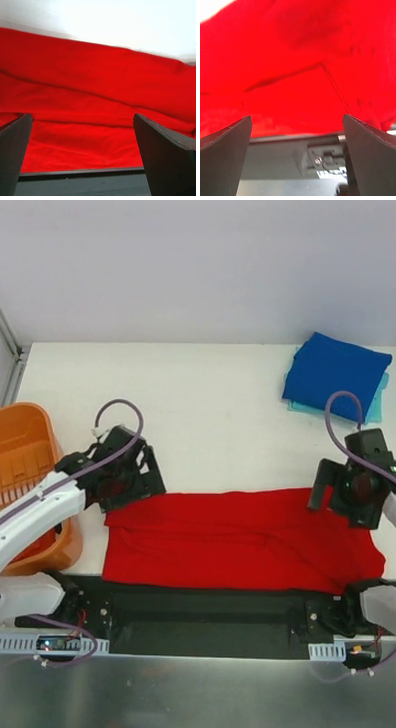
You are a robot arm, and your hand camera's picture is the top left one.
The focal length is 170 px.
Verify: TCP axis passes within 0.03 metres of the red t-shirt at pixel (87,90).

no

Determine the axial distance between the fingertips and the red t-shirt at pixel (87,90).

73 millimetres

